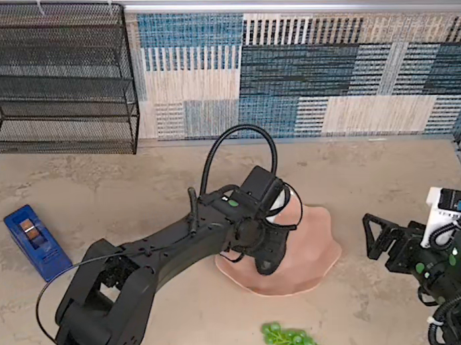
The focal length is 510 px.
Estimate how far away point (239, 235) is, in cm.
73.5
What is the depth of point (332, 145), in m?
1.236
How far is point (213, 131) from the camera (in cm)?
125.3
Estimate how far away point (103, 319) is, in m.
0.575
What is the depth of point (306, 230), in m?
1.032
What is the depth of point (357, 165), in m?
1.192
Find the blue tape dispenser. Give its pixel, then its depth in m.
(25, 226), 0.995 m
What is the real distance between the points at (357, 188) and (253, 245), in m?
0.413
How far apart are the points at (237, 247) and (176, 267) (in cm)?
28.5
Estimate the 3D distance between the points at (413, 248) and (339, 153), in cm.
50.6
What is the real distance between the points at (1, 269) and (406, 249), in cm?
76.2
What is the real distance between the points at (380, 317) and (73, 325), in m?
0.621
